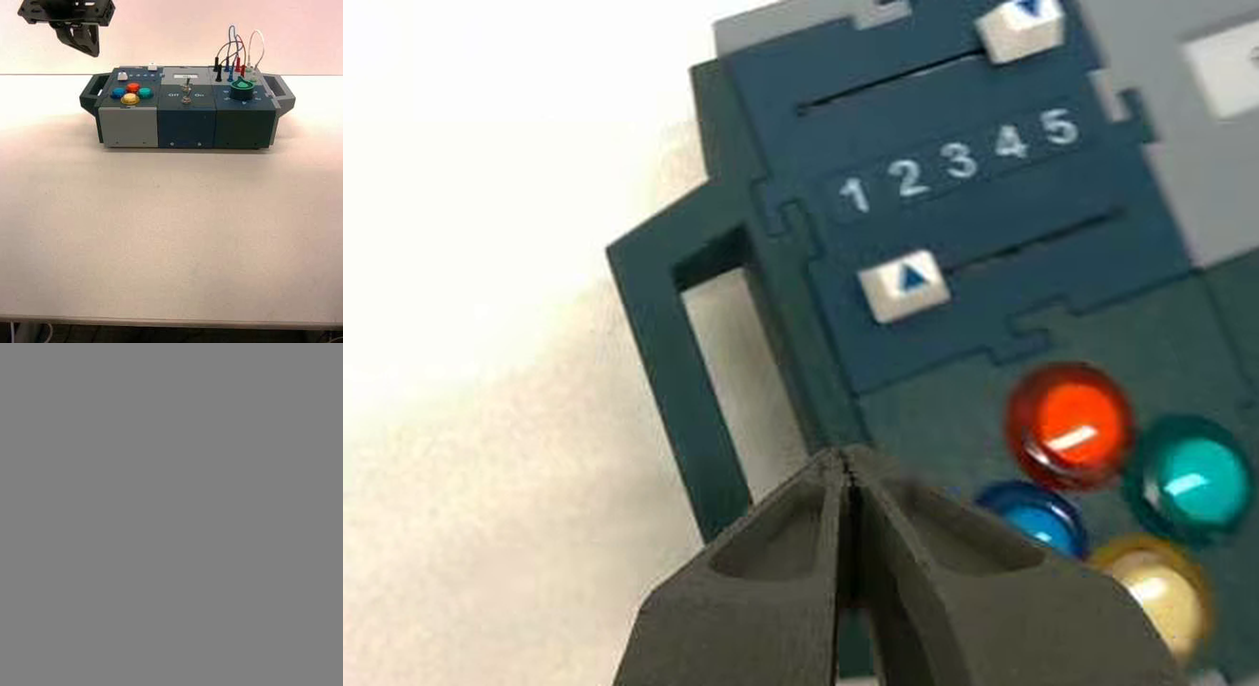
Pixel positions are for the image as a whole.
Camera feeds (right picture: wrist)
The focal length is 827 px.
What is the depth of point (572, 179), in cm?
30.6
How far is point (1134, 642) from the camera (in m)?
0.07
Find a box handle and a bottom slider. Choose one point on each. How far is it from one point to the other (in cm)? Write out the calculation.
Box handle: at (669, 356), depth ≈ 20.9 cm
Bottom slider: at (902, 282), depth ≈ 20.0 cm
Gap in the image plane ≈ 6.1 cm
Depth gap = 20.9 − 20.0 = 0.9 cm
Distance = √(gap in the image plane² + depth gap²) = √(6.1² + 0.9²) = 6.2 cm
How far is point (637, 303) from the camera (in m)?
0.21
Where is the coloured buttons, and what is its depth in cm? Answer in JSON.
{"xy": [1073, 423], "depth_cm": 20.2}
